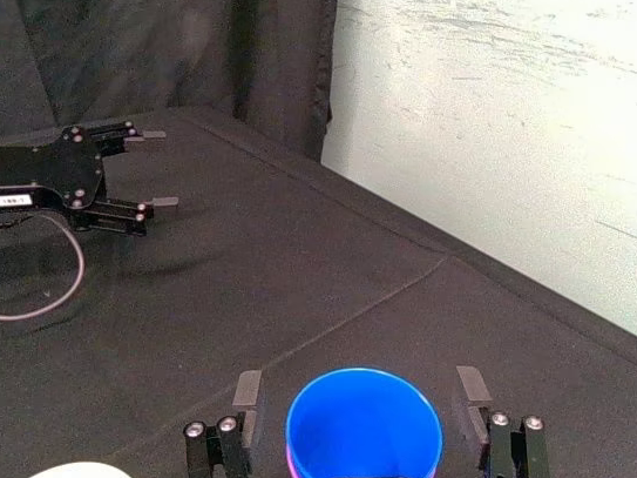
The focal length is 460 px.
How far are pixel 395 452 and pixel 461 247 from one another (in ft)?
0.944

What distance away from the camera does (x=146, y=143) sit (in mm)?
394

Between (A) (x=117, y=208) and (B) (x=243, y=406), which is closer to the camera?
(B) (x=243, y=406)

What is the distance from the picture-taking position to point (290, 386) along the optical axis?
316 millimetres

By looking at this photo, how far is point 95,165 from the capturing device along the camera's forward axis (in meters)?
0.352

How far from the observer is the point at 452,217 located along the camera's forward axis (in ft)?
2.718

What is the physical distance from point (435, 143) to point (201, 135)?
15.51 inches

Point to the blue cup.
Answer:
[363,426]

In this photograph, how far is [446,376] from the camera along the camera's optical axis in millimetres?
326

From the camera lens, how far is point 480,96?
0.709 m

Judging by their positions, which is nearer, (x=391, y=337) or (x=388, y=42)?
(x=391, y=337)

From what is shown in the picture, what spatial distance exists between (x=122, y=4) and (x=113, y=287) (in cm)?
49.4

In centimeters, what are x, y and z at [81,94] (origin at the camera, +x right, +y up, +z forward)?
(-36.2, 22.0, 72.3)

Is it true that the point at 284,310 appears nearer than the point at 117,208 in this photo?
No

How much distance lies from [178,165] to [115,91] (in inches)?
9.13

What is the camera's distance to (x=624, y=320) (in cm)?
62.2

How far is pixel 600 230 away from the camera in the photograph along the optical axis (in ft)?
2.017

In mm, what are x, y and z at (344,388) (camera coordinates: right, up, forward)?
(12, -71, 217)
